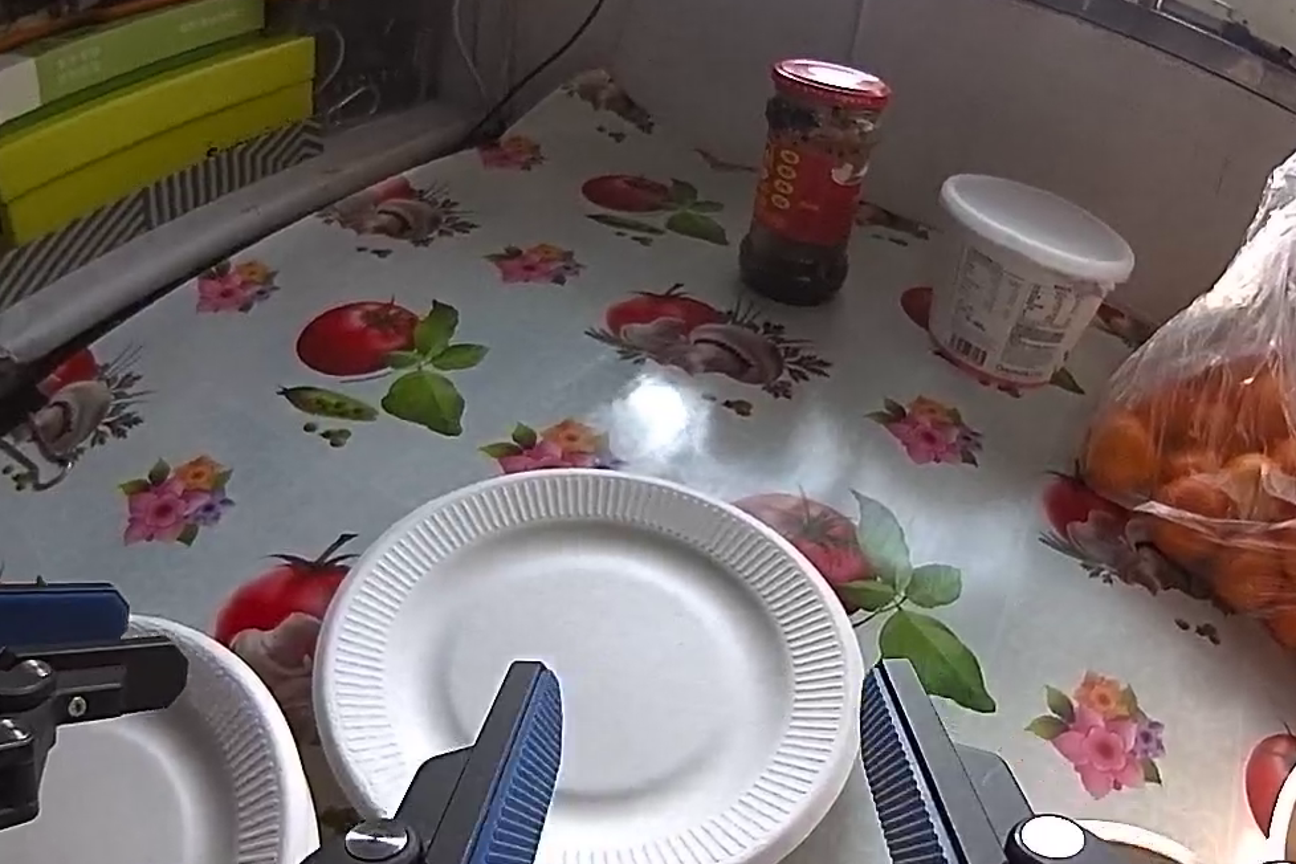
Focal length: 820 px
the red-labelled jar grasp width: 5.7 cm
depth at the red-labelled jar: 39.4 cm
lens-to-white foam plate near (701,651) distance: 27.8 cm
